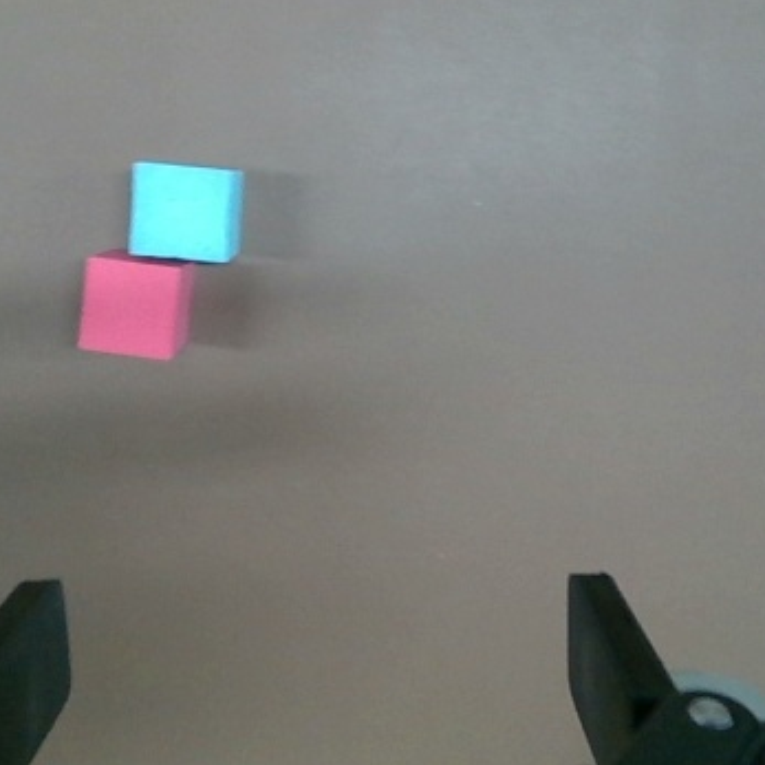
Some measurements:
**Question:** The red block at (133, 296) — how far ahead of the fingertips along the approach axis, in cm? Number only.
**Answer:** 38.0

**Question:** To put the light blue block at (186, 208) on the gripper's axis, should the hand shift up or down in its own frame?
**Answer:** up

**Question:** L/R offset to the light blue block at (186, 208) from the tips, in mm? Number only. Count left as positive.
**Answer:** +104

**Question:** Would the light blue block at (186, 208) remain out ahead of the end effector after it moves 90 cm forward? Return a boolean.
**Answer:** False

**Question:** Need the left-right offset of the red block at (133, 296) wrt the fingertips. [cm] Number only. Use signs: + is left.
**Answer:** +13.9

